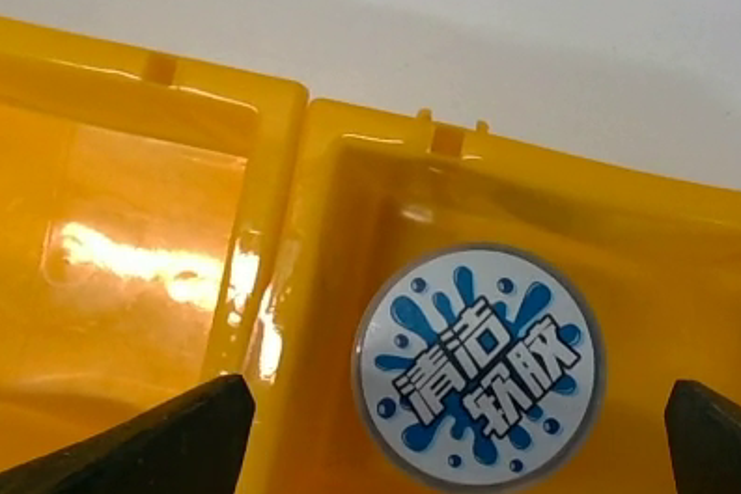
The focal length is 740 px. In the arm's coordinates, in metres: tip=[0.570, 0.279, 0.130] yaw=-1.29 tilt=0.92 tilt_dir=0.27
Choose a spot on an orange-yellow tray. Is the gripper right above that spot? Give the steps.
Orange-yellow tray: at (112, 224)
Going straight down, the gripper lands at: (458, 384)
Gap right in the picture ≈ -0.119 m
Gap up in the picture ≈ 0.050 m
Picture right, in the arm's axes = (cos(yaw), sin(yaw)) = (cos(-1.29), sin(-1.29)) = (0.277, -0.961)
Picture up, in the arm's axes = (-sin(yaw), cos(yaw)) = (0.961, 0.277)
Move = gap right · picture right + gap up · picture up = -0.119 · (0.277, -0.961) + 0.050 · (0.961, 0.277) = (0.015, 0.128) m
New position = tip + move = (0.570, 0.279) + (0.015, 0.128) = (0.585, 0.407) m
Length of the move = √(0.015² + 0.128²) = 0.129 m
Lined up (within 0.02 m)? 0.129 ≥ 0.02, so no
